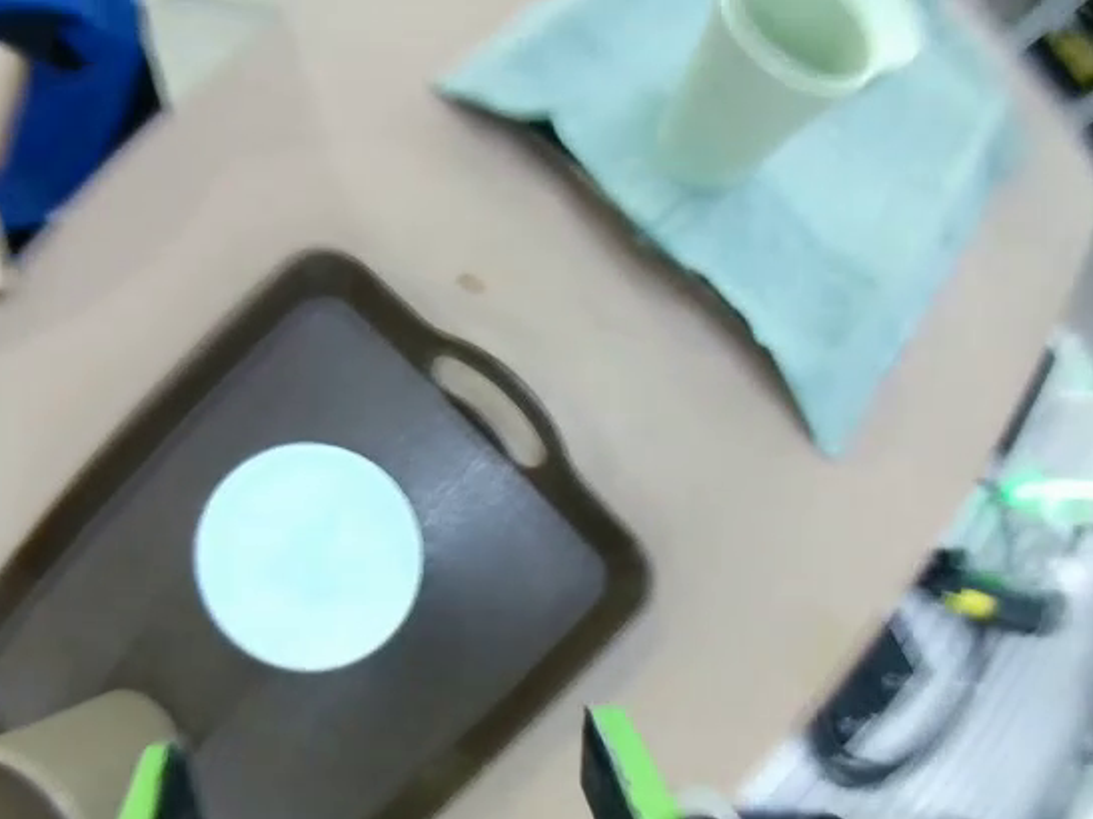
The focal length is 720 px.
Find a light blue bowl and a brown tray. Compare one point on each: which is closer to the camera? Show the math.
Light blue bowl: pixel (308, 556), depth ~ 36.1 cm
Brown tray: pixel (536, 600), depth ~ 42.0 cm
Depths: 36.1 < 42.0
Closer: light blue bowl
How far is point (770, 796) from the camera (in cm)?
57.6
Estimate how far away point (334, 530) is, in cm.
36.2
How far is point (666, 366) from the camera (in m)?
0.43
